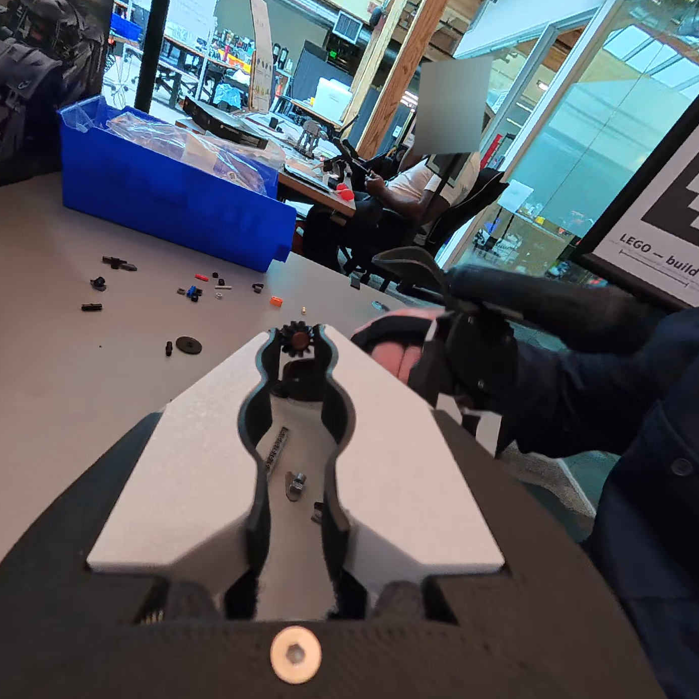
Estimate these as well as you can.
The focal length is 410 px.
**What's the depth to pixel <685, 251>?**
67.5 centimetres.

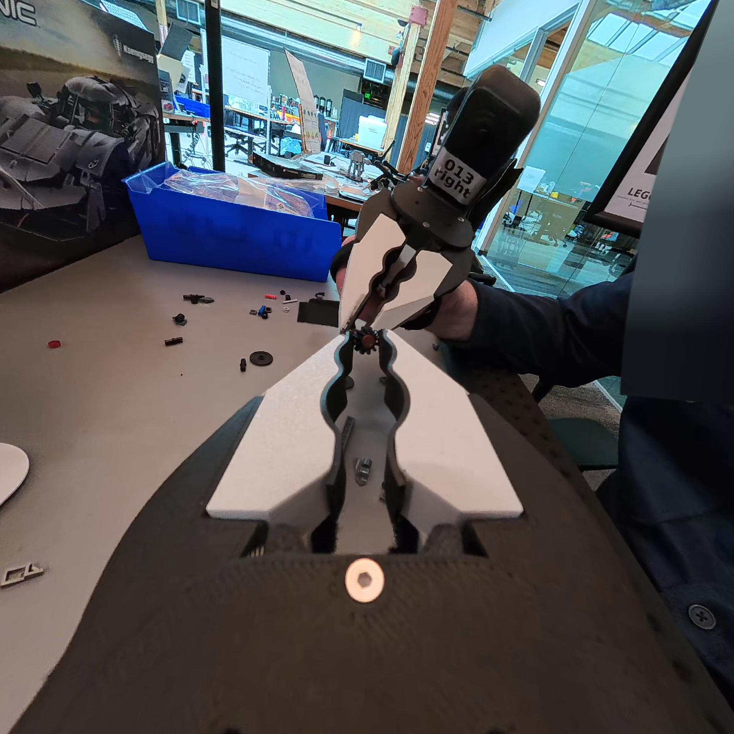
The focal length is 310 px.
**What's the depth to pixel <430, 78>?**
309.1 centimetres.

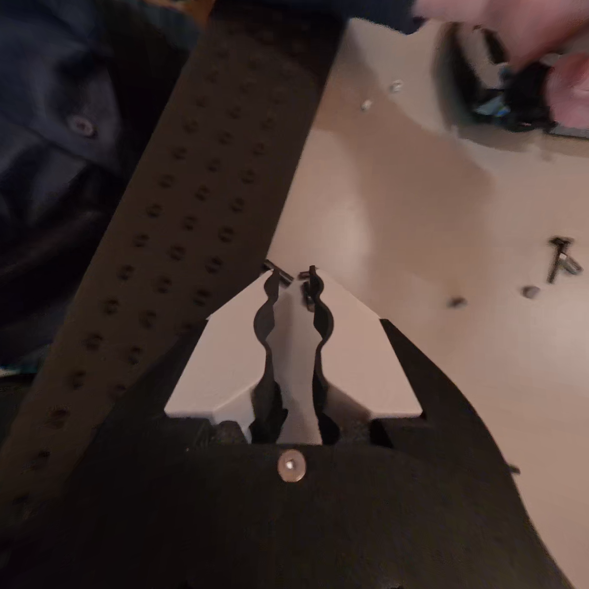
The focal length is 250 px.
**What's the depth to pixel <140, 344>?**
14.4 centimetres.

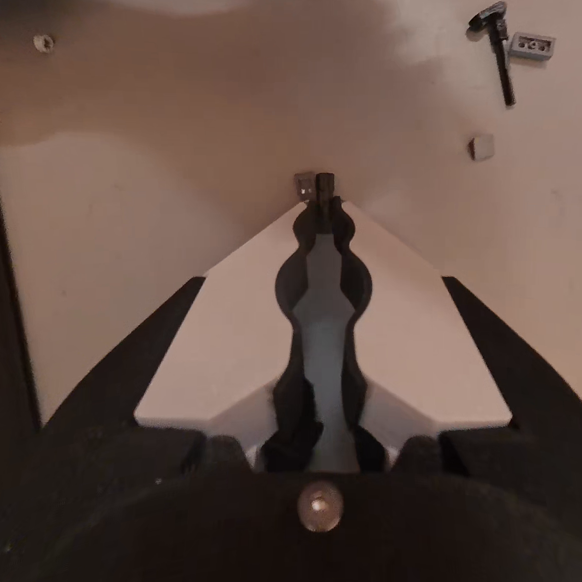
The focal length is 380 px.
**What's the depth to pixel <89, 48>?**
17.4 centimetres.

